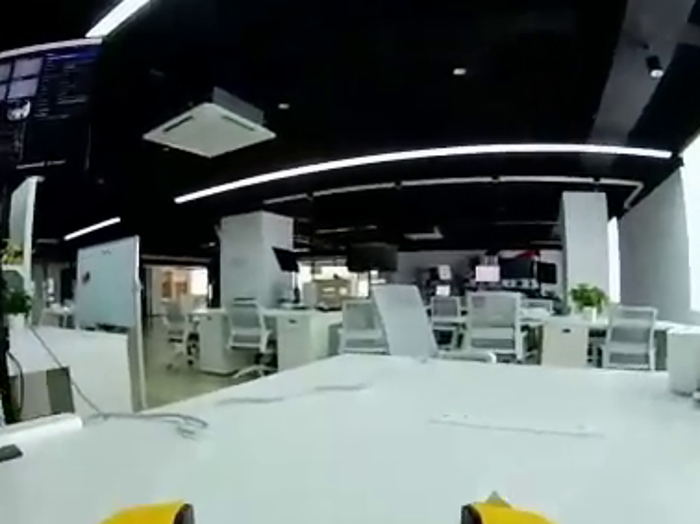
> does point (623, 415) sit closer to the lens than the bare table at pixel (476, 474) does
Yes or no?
no
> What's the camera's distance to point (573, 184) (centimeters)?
around 494.6 centimeters
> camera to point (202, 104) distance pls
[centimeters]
around 282.5 centimeters
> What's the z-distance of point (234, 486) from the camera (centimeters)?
around 35.7 centimeters
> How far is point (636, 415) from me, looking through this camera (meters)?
around 0.542 meters
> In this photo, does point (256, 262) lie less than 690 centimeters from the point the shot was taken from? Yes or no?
yes
